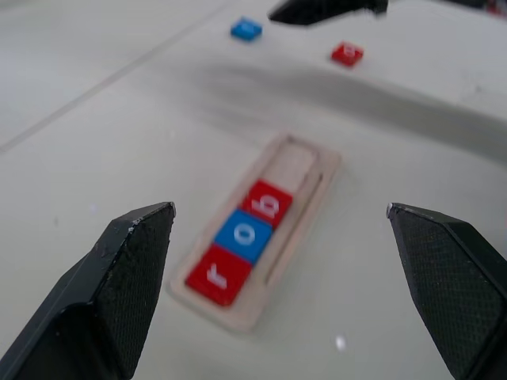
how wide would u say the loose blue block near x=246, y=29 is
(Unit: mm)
35
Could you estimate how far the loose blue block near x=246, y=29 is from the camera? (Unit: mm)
383
